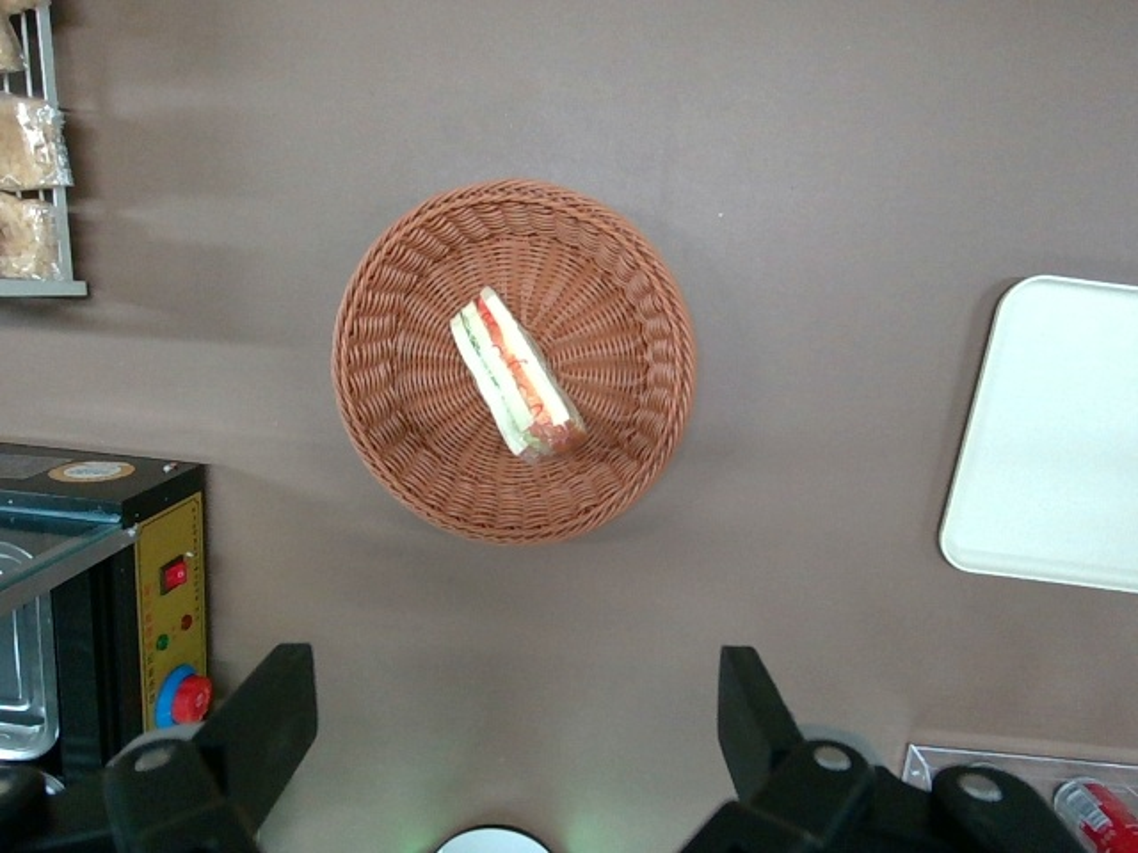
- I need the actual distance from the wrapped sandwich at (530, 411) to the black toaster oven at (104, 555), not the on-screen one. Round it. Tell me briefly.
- approx 33 cm
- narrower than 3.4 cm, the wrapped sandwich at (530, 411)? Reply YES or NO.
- NO
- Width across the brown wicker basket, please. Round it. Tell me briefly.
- 29 cm, roughly.
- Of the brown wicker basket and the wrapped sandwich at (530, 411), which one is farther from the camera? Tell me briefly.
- That would be the brown wicker basket.
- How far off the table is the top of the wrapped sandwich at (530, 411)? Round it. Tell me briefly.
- Its top is 13 cm up.
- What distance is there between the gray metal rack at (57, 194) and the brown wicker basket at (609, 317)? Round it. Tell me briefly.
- Approximately 46 cm.
